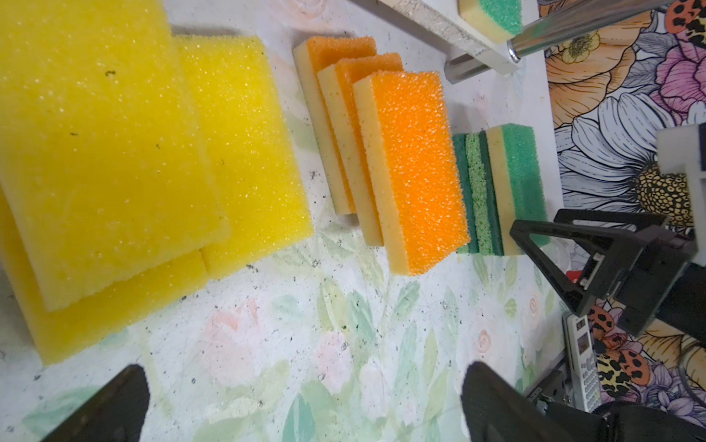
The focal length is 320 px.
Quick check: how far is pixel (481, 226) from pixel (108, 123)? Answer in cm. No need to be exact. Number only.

32

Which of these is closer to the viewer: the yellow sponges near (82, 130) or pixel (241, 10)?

yellow sponges near (82, 130)

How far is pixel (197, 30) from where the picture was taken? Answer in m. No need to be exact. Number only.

0.17

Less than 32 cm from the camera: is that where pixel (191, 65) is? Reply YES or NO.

YES

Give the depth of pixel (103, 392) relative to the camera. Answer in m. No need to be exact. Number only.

0.07

